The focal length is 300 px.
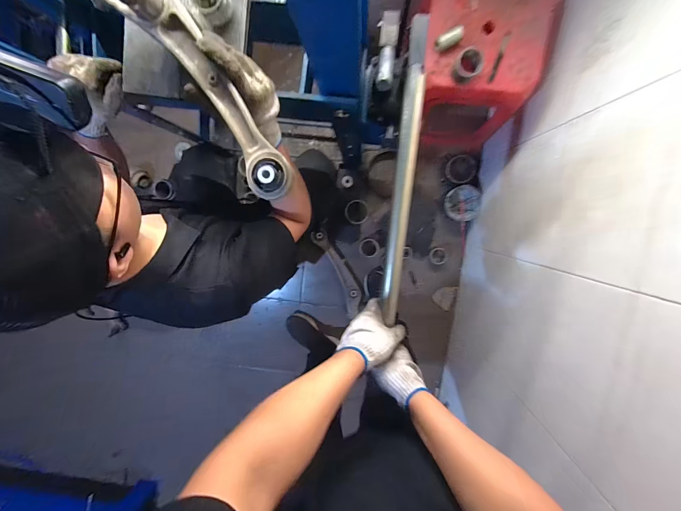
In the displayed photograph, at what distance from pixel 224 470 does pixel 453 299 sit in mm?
1015

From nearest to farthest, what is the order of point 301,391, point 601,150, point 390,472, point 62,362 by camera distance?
1. point 301,391
2. point 390,472
3. point 601,150
4. point 62,362

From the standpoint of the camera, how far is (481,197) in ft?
3.334

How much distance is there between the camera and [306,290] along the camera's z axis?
3.935 feet

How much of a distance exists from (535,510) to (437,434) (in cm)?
12.8

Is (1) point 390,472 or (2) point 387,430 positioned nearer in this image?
(1) point 390,472

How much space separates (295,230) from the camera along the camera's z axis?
62.8 cm

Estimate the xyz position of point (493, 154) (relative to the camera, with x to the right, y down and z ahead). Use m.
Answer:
(0.498, -0.330, 0.962)

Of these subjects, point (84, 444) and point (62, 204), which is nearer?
point (62, 204)

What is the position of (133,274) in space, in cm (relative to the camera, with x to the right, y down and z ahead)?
(-31.3, 2.8, 44.6)

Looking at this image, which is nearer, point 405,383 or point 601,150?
point 405,383

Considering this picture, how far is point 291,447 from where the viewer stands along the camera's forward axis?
316 millimetres

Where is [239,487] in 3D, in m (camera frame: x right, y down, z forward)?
(-0.094, 0.216, 0.275)

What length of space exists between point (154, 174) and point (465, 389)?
4.599 feet

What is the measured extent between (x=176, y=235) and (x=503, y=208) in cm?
82.2

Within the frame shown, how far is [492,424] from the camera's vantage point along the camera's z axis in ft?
2.531

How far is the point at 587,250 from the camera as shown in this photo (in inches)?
20.85

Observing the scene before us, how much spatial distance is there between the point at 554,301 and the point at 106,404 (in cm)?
177.8

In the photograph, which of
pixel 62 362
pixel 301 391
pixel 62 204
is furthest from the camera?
pixel 62 362

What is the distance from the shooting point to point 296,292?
3.951 ft

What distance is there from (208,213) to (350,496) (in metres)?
0.885

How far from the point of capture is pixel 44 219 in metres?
0.277

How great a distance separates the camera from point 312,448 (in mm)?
344
